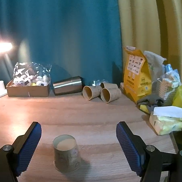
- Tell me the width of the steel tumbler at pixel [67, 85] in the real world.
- 0.082 m
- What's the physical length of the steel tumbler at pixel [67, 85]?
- 0.166 m
